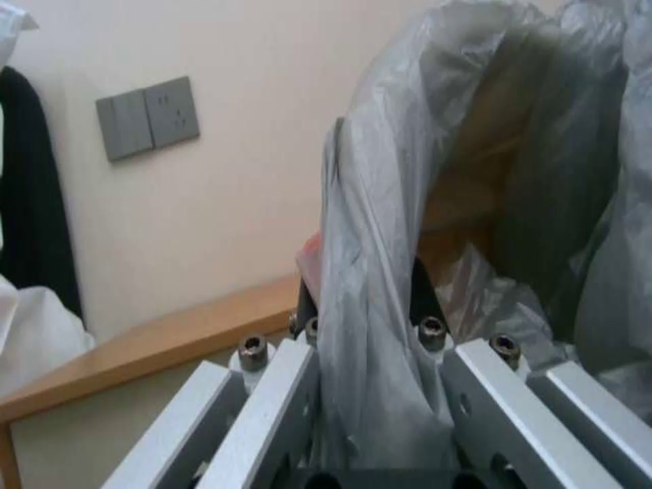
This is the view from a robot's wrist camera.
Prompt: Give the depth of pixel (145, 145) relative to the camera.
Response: 61.4 cm

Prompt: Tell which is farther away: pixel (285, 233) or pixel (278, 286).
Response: Pixel (285, 233)

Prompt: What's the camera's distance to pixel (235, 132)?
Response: 63.6 cm

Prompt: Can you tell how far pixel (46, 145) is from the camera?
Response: 58.3 cm

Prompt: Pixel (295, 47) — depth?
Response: 64.6 cm

